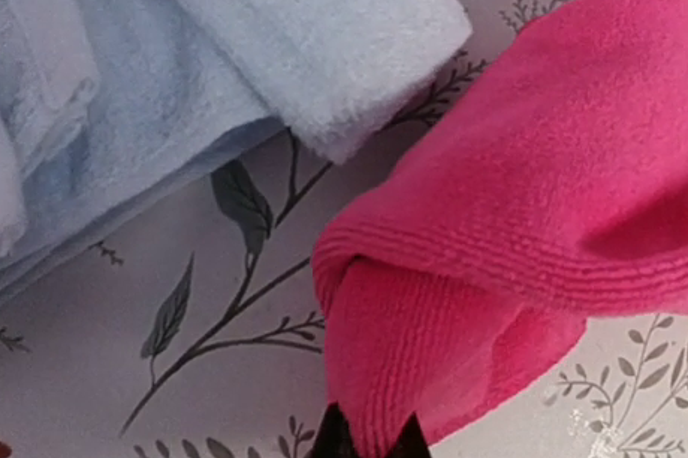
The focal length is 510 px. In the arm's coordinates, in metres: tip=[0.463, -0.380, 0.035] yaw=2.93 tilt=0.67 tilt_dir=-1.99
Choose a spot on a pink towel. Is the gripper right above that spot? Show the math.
Pink towel: at (613, 175)
Spot straight below the gripper: (369, 423)
Error right in the picture ≈ 0.046 m
Error up in the picture ≈ 0.048 m
Picture right, in the arm's axes = (cos(yaw), sin(yaw)) = (cos(2.93), sin(2.93)) = (-0.978, 0.210)
Picture up, in the arm's axes = (-sin(yaw), cos(yaw)) = (-0.210, -0.978)
Move = error right · picture right + error up · picture up = 0.046 · (-0.978, 0.210) + 0.048 · (-0.210, -0.978) = (-0.055, -0.037) m
Target = tip + move = (0.463, -0.380) + (-0.055, -0.037) = (0.408, -0.417) m
Distance to move = √((-0.055)² + (-0.037)²) = 0.066 m
Lined up (within 0.02 m)? 0.066 ≥ 0.02, so no
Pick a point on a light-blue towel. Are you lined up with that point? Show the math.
Light-blue towel: at (250, 3)
Spot straight below the gripper: (369, 423)
Error right in the picture ≈ -0.025 m
Error up in the picture ≈ 0.085 m
Picture right, in the arm's axes = (cos(yaw), sin(yaw)) = (cos(2.93), sin(2.93)) = (-0.978, 0.210)
Picture up, in the arm's axes = (-sin(yaw), cos(yaw)) = (-0.210, -0.978)
Move = error right · picture right + error up · picture up = -0.025 · (-0.978, 0.210) + 0.085 · (-0.210, -0.978) = (0.007, -0.088) m
Target = tip + move = (0.463, -0.380) + (0.007, -0.088) = (0.470, -0.468) m
Distance to move = √(0.007² + (-0.088)²) = 0.088 m
Lined up (within 0.02 m)? 0.088 ≥ 0.02, so no
